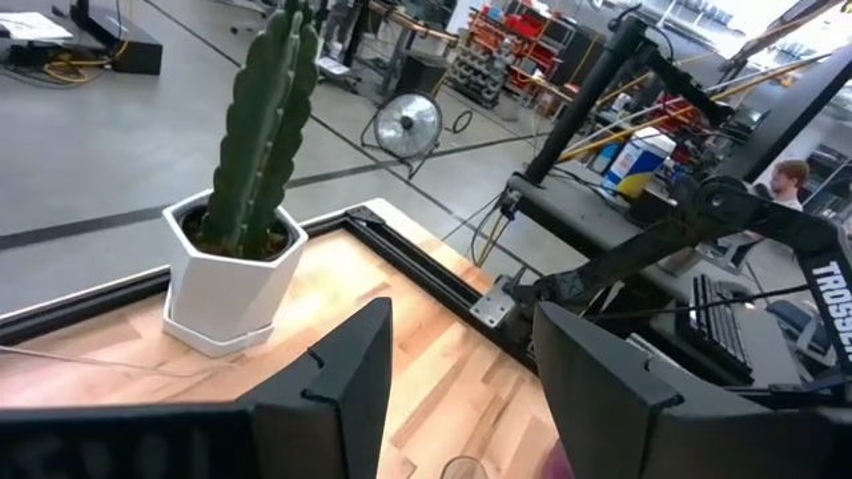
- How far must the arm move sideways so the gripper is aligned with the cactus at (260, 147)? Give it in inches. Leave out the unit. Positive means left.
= 6.5
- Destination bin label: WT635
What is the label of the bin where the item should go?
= The item should go in the bin labelled WT635.
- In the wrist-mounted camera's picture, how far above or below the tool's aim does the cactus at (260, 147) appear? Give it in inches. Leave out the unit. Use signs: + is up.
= 0.2
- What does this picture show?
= A potted cactus stands on a wooden table in a workshop, seen between two dark gripper fingers.
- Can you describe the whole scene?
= A tall green cactus in a white faceted pot sits on a light wooden tabletop edged with black rails, with dark gripper fingers in the foreground. A black robot arm is mounted at the right, near a desk with a keyboard. Behind them is a busy workshop with a grey floor, a floor fan, cluttered shelves and a person at the far right.
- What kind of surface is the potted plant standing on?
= A light wooden tabletop
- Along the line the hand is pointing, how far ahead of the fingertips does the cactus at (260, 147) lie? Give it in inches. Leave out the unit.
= 11.8
